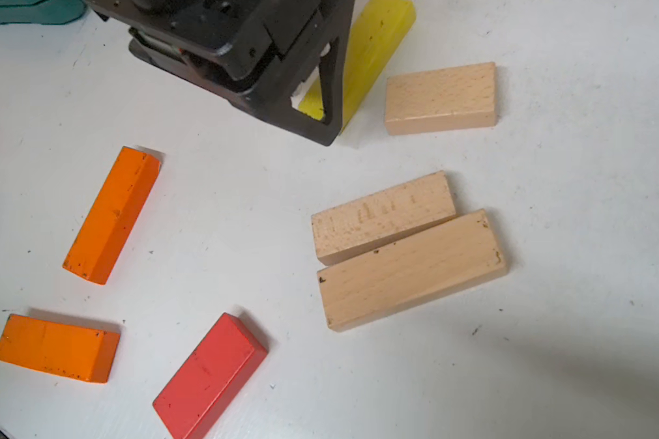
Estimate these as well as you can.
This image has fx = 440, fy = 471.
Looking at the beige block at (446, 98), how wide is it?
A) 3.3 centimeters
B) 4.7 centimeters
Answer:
A
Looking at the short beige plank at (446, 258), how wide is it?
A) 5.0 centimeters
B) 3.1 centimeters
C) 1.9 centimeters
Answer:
B
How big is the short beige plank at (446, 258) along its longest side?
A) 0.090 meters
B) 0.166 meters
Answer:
A
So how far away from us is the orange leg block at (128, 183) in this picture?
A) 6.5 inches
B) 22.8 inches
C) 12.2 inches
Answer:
C
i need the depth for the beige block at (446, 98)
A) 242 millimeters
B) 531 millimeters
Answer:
A
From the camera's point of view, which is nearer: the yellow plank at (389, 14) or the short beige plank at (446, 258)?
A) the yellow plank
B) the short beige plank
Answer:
B
